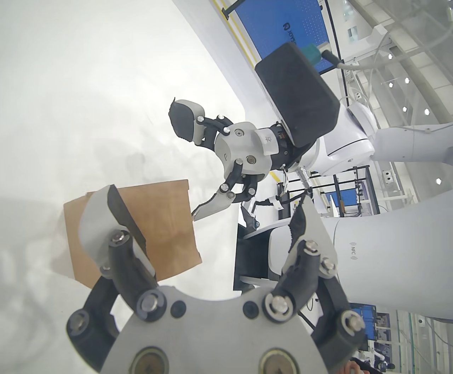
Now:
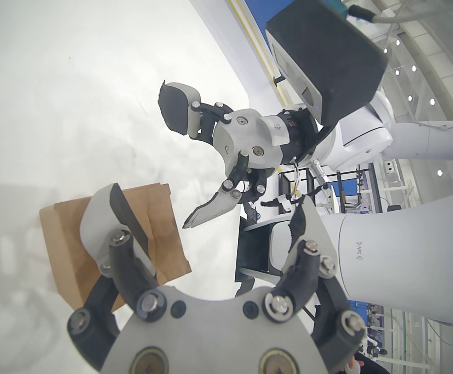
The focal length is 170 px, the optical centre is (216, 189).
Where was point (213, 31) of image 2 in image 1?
[212, 51]
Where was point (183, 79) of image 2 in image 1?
[189, 96]
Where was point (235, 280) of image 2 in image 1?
[235, 287]
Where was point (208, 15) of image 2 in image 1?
[208, 36]
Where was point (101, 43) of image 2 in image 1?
[116, 65]
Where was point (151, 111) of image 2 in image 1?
[158, 124]
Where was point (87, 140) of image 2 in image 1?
[105, 147]
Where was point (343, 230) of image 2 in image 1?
[337, 232]
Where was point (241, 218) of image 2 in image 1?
[239, 225]
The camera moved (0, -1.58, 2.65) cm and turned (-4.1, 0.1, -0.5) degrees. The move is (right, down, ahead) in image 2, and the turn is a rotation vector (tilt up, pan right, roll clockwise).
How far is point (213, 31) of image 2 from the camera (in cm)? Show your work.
Same point in image 1: (212, 51)
Lens distortion: too large to triangulate
Estimated depth ≈ 168.4 cm
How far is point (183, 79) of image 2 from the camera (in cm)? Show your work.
Same point in image 1: (189, 96)
Lens distortion: small
Corrected for the turn = (189, 96) rotated by (4.1, -0.1, 0.5) degrees = (188, 79)
Parallax in x = 188 - 183 = 5 px, too small to triangulate
Estimated depth ≈ 32.0 cm
